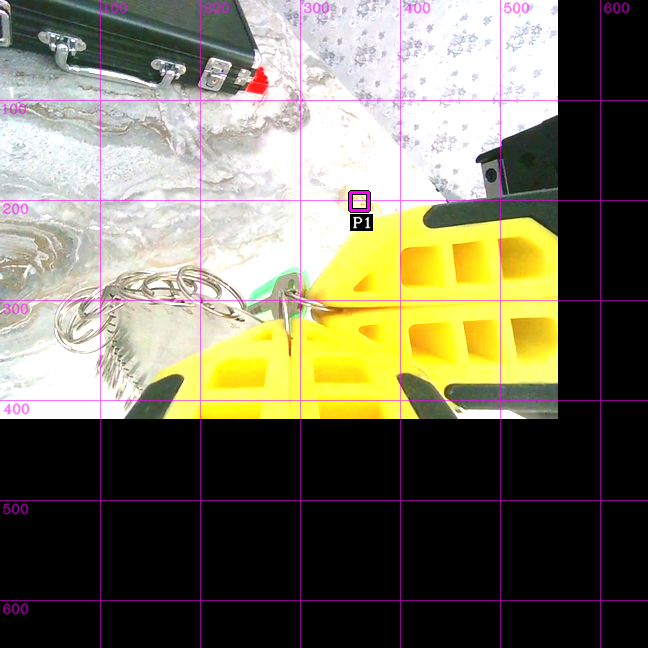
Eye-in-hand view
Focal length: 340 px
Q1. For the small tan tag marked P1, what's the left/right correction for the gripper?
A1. right: 0.096 m

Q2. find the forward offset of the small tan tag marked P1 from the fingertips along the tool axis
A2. 0.347 m

